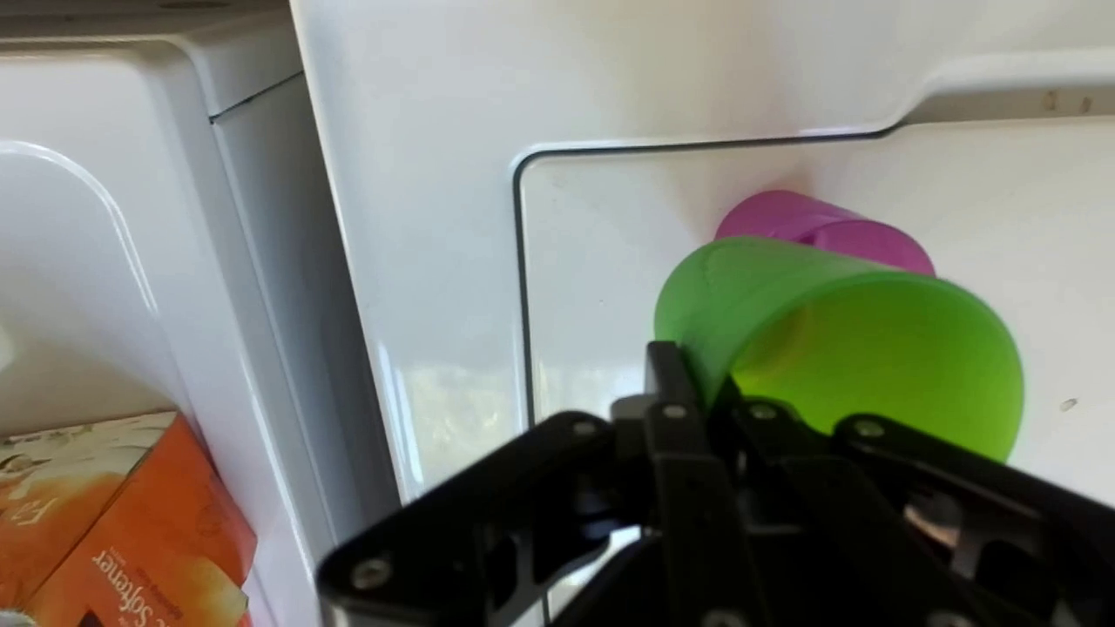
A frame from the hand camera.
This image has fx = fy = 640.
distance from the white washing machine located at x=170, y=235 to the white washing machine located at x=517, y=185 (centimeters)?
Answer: 16.8 centimetres
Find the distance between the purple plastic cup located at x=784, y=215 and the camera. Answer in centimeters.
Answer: 25.4 centimetres
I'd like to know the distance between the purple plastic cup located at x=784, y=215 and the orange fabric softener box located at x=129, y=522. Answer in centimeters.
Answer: 33.3 centimetres
